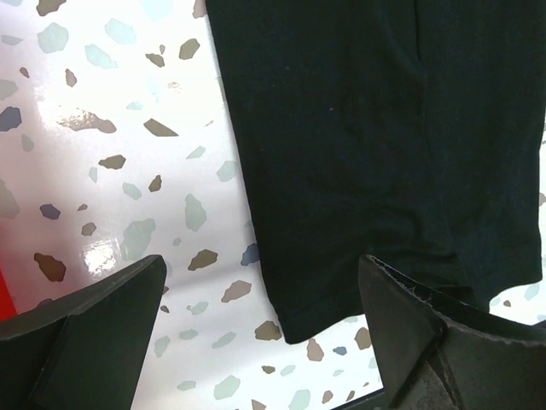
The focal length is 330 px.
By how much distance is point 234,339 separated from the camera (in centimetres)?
22.0

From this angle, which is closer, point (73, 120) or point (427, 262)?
point (73, 120)

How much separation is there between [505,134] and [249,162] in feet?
0.677

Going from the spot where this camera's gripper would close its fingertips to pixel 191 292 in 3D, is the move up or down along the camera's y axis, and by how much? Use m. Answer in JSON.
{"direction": "down", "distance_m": 0.028}

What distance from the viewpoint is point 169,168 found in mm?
191

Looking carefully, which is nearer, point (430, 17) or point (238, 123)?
point (238, 123)

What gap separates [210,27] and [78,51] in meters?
0.070

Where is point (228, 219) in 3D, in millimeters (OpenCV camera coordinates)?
(-31, 8, 206)

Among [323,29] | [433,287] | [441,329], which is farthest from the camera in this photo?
[433,287]

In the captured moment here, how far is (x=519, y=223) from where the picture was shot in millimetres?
277

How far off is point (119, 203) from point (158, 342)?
89 millimetres

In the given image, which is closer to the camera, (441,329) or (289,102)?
(441,329)

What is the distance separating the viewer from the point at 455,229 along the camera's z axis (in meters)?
0.256

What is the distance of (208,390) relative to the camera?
220 millimetres

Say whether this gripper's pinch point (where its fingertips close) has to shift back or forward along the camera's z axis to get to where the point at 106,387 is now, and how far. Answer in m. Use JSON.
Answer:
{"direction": "back", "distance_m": 0.051}

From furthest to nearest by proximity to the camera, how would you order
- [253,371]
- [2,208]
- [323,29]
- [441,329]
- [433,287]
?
[433,287]
[253,371]
[323,29]
[2,208]
[441,329]

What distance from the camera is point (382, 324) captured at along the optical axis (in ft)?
0.383

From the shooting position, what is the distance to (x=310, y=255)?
0.223 meters

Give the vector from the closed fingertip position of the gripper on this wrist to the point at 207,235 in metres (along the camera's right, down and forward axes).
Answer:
(-0.035, -0.008, 0.056)

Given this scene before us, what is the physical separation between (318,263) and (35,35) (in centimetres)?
20.2

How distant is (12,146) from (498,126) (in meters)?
0.320

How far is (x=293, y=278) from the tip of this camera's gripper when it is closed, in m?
0.079

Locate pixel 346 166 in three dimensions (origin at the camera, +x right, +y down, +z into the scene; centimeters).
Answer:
(4.5, -2.7, 22.2)

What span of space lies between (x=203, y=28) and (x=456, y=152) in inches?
7.69

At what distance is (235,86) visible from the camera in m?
0.193

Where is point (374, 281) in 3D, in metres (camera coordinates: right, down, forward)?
(0.036, 0.028, 0.125)

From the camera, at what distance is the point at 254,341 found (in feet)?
0.738
